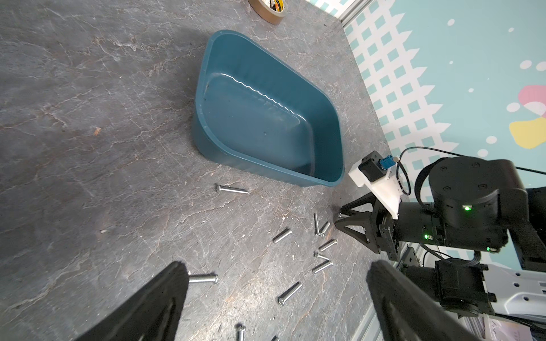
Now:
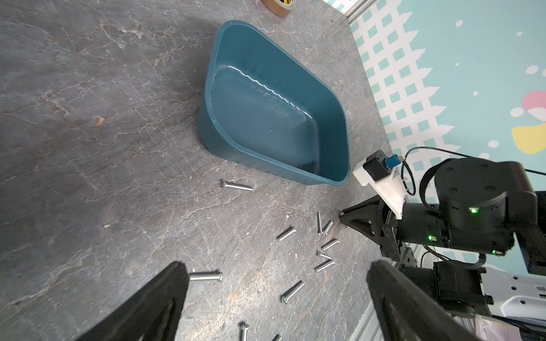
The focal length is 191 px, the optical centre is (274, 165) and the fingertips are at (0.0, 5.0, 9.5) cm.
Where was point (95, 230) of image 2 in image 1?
[92, 235]
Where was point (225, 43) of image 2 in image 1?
[216, 51]
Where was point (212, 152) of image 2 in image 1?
[206, 157]
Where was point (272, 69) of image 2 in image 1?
[264, 75]
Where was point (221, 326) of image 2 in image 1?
[217, 328]
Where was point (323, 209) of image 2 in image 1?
[320, 211]
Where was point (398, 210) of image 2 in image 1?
[394, 210]
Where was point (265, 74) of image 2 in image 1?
[257, 80]
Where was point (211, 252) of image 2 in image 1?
[207, 254]
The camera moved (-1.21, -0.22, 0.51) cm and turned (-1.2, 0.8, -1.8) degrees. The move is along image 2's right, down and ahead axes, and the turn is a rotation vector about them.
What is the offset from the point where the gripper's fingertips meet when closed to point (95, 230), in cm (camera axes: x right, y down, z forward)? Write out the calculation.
In image 1: (92, 235)
Lens distortion: small
Without the rotation = (92, 235) rotated by (1.2, -0.8, 1.8) degrees = (86, 226)
Shift in x = 86 − 95 = -9 px, too small to triangulate
Estimated depth ≈ 15.6 cm
Right of the camera ≈ -14.7 cm
Down from the camera ≈ 5.0 cm
Offset = (right, down, depth) − fingertips = (-14.7, 5.0, 15.6) − (0.0, 5.0, 9.5) = (-14.7, 0.0, 6.1) cm
Between the fingers? no
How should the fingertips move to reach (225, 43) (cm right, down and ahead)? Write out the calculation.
In image 1: (216, 51)
Lens distortion: small
Without the rotation = (216, 51) rotated by (1.2, -0.8, 1.8) degrees = (216, 43)
Shift in x = 216 − 225 = -9 px, too small to triangulate
Estimated depth ≈ 23.7 cm
Right of the camera ≈ -6.1 cm
Down from the camera ≈ -14.3 cm
Offset = (right, down, depth) − fingertips = (-6.1, -14.3, 23.7) − (0.0, 5.0, 9.5) = (-6.1, -19.3, 14.2) cm
Between the fingers? no
